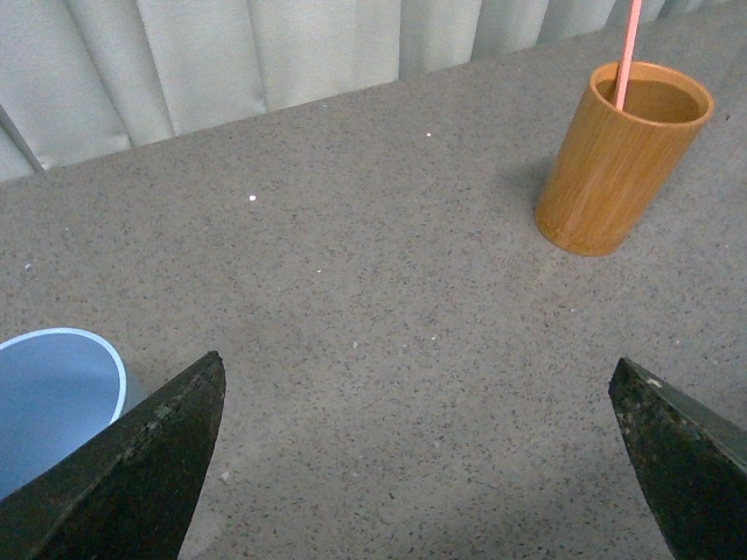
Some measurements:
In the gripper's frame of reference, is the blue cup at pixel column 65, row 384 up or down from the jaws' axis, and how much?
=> Down: 0.098 meters
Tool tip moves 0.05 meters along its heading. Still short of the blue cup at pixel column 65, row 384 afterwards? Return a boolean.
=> True
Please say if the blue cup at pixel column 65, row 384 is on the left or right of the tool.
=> Left
